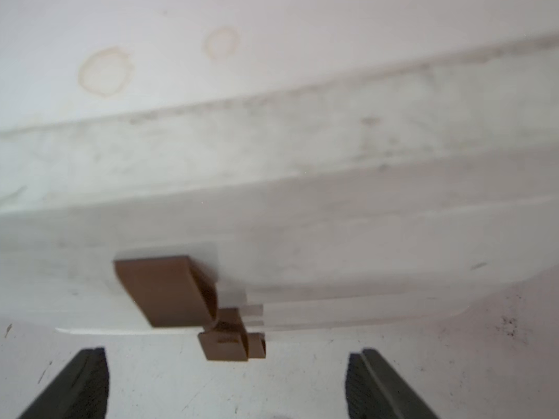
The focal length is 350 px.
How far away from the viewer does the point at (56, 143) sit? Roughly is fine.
Its depth is about 0.06 metres.

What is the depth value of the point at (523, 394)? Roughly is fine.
It's roughly 0.26 metres from the lens.

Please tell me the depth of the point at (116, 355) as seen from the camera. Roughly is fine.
Approximately 0.28 metres.

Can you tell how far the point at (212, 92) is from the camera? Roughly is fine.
0.07 metres, roughly.

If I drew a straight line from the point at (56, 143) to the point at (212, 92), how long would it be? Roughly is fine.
My estimate is 0.03 metres.

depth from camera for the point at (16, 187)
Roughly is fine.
I'd say 0.06 metres.

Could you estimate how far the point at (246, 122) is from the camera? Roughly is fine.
0.06 metres.

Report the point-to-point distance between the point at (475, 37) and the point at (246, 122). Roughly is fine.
Around 0.05 metres.

